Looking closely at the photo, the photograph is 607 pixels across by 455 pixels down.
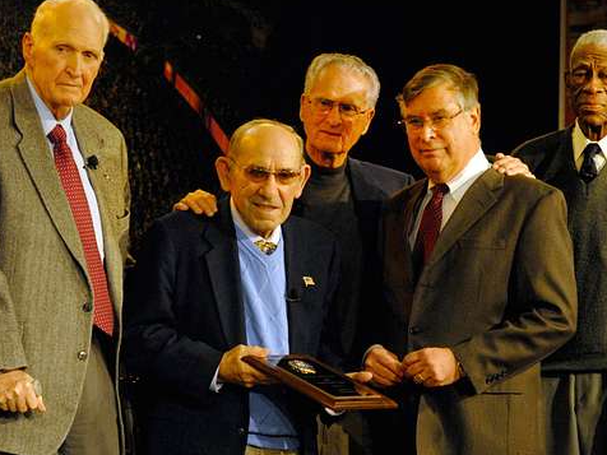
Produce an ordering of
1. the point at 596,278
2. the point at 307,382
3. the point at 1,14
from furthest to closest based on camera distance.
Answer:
the point at 1,14
the point at 596,278
the point at 307,382

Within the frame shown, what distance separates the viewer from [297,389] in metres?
4.96

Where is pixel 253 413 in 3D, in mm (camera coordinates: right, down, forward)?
(-131, 486, 5405)

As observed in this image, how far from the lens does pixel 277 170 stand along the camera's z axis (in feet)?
18.0

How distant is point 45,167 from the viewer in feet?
18.3

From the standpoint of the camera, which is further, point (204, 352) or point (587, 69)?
point (587, 69)

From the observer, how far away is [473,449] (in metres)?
5.45

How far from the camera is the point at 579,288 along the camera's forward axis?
628 centimetres

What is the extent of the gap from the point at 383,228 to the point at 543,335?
733mm

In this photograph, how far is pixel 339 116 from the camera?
6.60 m

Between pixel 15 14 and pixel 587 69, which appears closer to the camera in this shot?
pixel 587 69

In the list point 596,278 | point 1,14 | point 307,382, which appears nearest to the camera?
point 307,382

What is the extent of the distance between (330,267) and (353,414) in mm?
411

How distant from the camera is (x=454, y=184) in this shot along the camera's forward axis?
574 centimetres

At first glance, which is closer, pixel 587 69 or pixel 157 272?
pixel 157 272

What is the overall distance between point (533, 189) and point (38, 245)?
4.39ft

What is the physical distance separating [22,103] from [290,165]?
30.6 inches

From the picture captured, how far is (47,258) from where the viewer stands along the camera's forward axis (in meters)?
5.50

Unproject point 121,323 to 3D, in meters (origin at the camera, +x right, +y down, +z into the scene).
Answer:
(-0.51, 0.27, 5.77)

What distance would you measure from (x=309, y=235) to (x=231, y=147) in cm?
33

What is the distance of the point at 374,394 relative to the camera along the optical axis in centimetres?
508

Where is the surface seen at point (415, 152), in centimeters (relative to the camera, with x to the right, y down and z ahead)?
(31, -21, 574)

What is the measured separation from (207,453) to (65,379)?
1.53 ft
